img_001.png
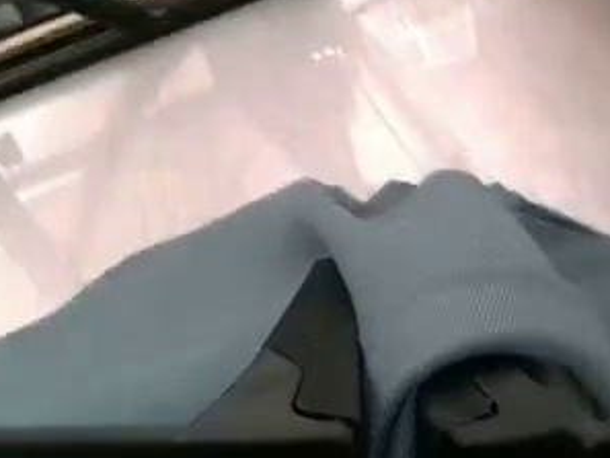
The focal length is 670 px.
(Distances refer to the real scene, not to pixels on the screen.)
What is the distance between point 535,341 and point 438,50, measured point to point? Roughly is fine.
The actual distance between point 535,341 and point 438,50 is close to 42 cm.
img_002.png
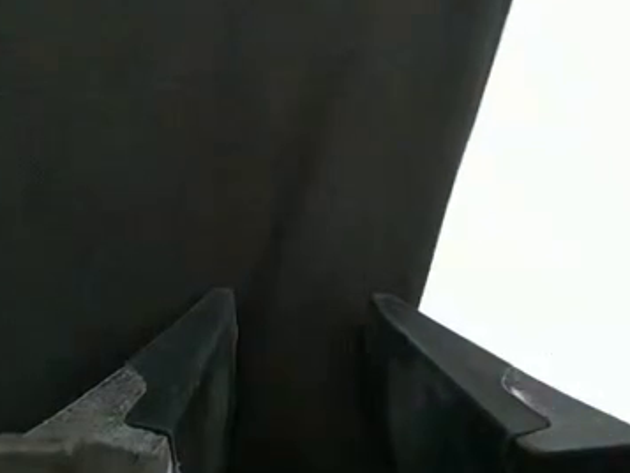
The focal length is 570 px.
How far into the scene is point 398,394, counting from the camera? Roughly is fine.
In this image, the depth of point 398,394 is roughly 9 cm.
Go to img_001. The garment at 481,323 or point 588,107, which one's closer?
Between the garment at 481,323 and point 588,107, the nearer to the camera turns out to be the garment at 481,323.
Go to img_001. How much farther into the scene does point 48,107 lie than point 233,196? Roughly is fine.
Compared with point 233,196, point 48,107 is farther from the lens by 16 cm.
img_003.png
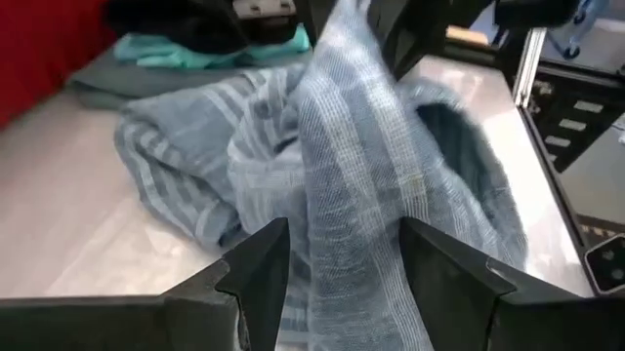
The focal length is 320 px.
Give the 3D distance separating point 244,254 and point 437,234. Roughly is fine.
The Euclidean distance from point 244,254 to point 437,234 measures 5 cm.
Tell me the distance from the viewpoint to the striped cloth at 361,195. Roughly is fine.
In camera coordinates, the striped cloth at 361,195 has a depth of 11 cm.
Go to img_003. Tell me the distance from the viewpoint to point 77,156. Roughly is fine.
Point 77,156 sits 33 cm from the camera.
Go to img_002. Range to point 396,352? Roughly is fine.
The distance between the lens and point 396,352 is 9 cm.
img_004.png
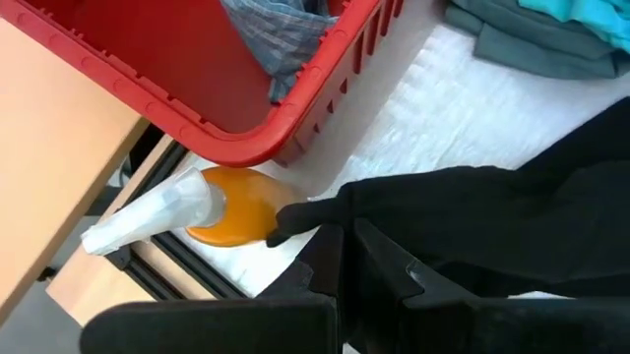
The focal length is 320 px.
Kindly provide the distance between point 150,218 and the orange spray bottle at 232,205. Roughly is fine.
The vector from point 150,218 to the orange spray bottle at 232,205 has a length of 7 cm.
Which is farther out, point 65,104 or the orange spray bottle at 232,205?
Of the two, point 65,104 and the orange spray bottle at 232,205, the farther is point 65,104.
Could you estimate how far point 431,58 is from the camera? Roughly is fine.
The z-distance from the camera to point 431,58 is 44 cm.
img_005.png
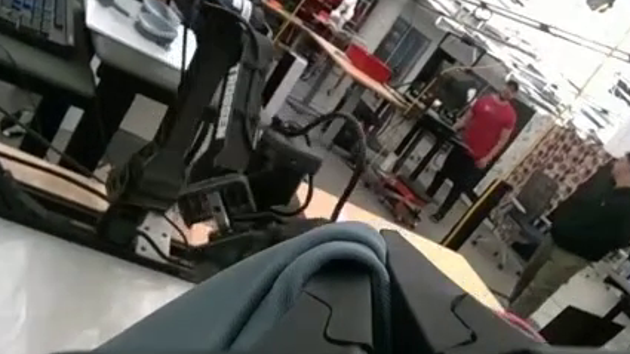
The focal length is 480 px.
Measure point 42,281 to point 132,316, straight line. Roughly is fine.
Between point 42,281 and point 132,316, the distance is 12 cm.
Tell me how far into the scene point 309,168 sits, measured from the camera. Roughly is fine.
The camera is separated from point 309,168 by 54 cm.
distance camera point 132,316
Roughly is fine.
From the viewpoint of this photo, point 132,316 is 65 cm away.
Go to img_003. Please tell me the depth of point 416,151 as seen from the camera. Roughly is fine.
Point 416,151 is at a depth of 11 cm.
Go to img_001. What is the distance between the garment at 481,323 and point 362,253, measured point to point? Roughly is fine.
Going straight from the garment at 481,323 to point 362,253 covers 3 cm.
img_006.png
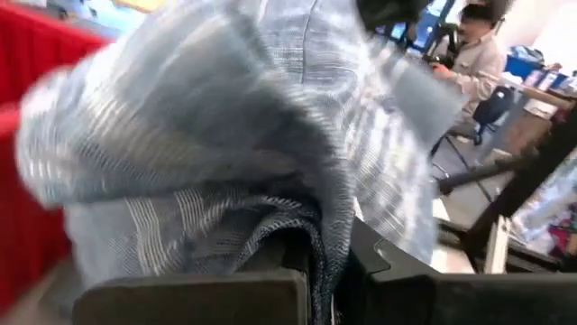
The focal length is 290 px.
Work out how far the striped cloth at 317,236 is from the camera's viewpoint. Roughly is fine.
The camera sees the striped cloth at 317,236 at a depth of 7 cm.
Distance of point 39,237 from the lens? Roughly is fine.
The image puts point 39,237 at a depth of 28 cm.
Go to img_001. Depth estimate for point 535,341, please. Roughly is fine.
From the lens, point 535,341 is about 8 cm away.
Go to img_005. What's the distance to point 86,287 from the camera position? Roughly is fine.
The range from the camera to point 86,287 is 64 cm.
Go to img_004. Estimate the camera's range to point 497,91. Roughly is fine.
The z-distance from the camera to point 497,91 is 43 cm.
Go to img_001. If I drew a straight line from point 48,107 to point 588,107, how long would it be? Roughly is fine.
The distance of point 48,107 from point 588,107 is about 44 cm.
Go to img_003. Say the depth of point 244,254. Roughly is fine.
Along the camera's viewing axis, point 244,254 is 8 cm out.
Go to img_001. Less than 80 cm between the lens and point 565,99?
yep
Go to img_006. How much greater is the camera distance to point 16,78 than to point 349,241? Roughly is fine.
The camera's distance to point 16,78 is greater than its distance to point 349,241 by 31 cm.
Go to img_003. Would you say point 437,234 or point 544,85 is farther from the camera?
Of point 437,234 and point 544,85, the more distant from the viewpoint is point 544,85.
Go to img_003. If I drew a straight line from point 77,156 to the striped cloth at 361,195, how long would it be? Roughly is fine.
Between point 77,156 and the striped cloth at 361,195, the distance is 35 cm.
